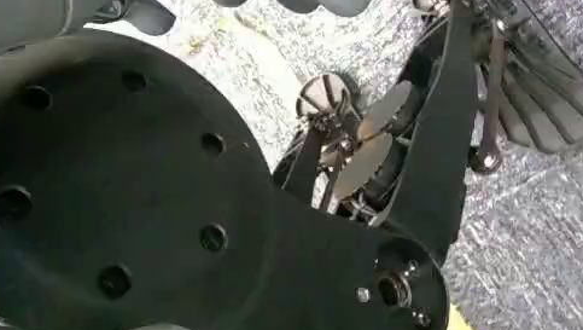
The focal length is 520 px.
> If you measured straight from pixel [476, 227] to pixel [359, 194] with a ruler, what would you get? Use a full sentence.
The estimated distance from pixel [359, 194] to pixel [476, 227] is 39.8 centimeters.
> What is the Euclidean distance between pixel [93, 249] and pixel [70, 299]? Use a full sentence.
The Euclidean distance from pixel [93, 249] to pixel [70, 299] measures 1.4 centimeters.
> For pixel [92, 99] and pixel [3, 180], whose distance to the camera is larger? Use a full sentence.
Between pixel [3, 180] and pixel [92, 99], the one that lies farther from the camera is pixel [92, 99].
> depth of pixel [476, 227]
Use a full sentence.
Pixel [476, 227] sits 69.0 centimeters from the camera.
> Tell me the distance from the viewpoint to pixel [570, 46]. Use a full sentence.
The distance between the lens and pixel [570, 46] is 55.8 centimeters.
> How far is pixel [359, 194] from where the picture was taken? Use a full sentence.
The image puts pixel [359, 194] at a depth of 34.5 centimeters.
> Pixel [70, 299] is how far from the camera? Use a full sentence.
From the look of it, pixel [70, 299] is 12.9 centimeters from the camera.
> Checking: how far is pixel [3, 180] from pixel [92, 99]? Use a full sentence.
The distance from pixel [3, 180] to pixel [92, 99] is 3.7 centimeters.
